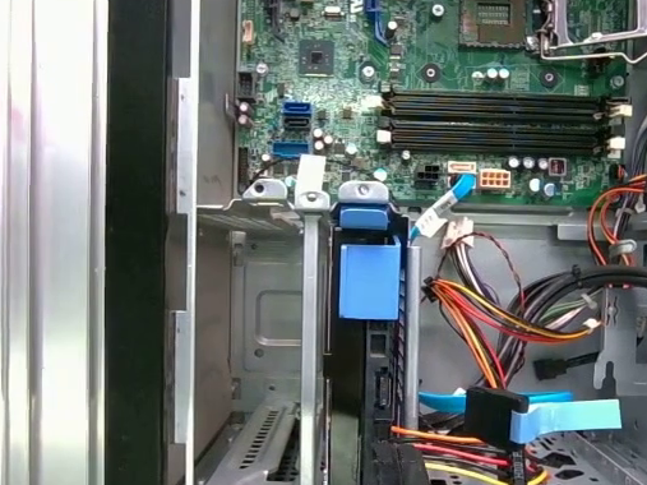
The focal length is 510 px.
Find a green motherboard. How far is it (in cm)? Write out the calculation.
Location: (391, 59)
Opposite edges: (238, 78), (624, 84)
Apparent size = √((624 − 238)² + (84 − 78)²) = 386 px
Actual size ≈ 24.3 cm
Distance from the camera = focal length × actual size ÷ apparent size = 510 × 24.3 ÷ 386 = 32.1 cm
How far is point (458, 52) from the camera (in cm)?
31.7
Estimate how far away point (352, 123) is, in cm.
31.7
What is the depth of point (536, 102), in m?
0.313
